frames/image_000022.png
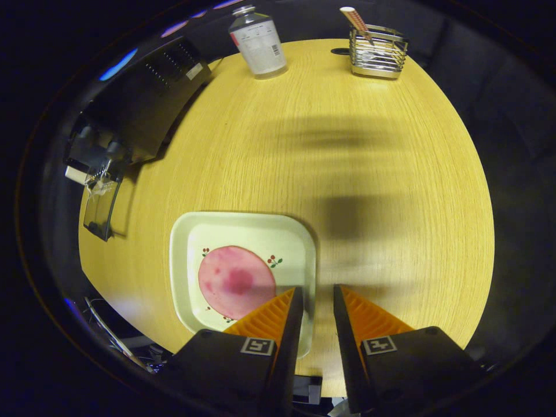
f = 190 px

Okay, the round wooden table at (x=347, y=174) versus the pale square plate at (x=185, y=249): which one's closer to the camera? The round wooden table
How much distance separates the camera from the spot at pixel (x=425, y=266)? 12.1 centimeters
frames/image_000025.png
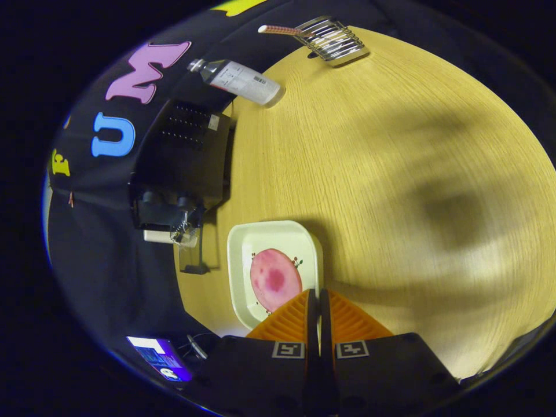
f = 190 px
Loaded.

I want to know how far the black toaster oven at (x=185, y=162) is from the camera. 29.9 centimeters
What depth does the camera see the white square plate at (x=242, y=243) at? 24.1 centimeters
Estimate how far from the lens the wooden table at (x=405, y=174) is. 13.0 centimeters
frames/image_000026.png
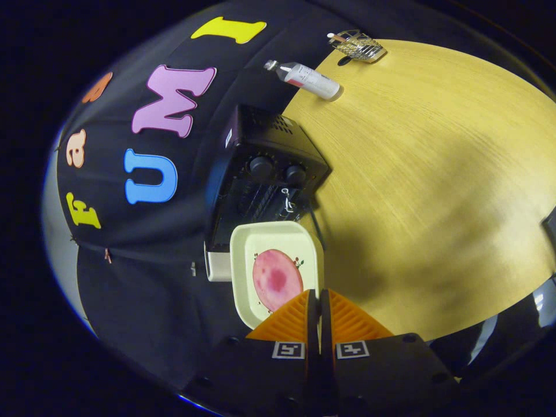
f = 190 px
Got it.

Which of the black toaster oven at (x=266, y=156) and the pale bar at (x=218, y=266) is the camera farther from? The pale bar
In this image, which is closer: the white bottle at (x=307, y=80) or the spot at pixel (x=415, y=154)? The spot at pixel (x=415, y=154)
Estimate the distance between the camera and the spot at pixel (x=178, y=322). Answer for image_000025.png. 80.8 centimeters
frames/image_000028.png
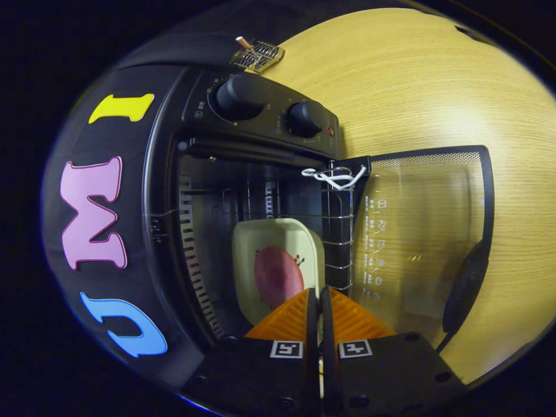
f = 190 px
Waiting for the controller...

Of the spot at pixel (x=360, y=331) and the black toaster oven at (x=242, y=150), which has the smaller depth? The spot at pixel (x=360, y=331)
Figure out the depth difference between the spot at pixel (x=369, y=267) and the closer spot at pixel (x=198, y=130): 9.7 centimeters
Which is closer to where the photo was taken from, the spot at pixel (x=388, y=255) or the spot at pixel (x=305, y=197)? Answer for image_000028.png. The spot at pixel (x=388, y=255)
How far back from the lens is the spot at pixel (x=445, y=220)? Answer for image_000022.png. 12.2 centimeters
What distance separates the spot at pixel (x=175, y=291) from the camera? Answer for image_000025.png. 88.1 centimeters
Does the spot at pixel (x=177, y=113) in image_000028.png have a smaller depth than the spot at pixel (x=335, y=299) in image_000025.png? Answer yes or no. Yes
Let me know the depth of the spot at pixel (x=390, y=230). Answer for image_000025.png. 13.7 centimeters
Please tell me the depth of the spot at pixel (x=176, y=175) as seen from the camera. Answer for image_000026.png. 79.6 centimeters
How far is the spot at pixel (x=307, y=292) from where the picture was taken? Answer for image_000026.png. 13.7 centimeters
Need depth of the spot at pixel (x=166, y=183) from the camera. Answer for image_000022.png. 23.4 centimeters
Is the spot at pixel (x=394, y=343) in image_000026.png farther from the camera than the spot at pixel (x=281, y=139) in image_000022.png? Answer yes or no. No
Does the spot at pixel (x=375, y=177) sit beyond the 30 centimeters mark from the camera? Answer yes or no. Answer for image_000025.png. No
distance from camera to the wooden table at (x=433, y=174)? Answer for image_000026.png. 18.3 centimeters
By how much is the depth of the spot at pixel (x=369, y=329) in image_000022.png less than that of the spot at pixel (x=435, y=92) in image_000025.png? 2.7 centimeters
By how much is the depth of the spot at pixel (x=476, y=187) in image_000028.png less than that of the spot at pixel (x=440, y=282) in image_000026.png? 5.7 centimeters
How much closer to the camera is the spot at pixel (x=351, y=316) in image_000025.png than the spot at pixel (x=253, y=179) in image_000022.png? 9.7 centimeters
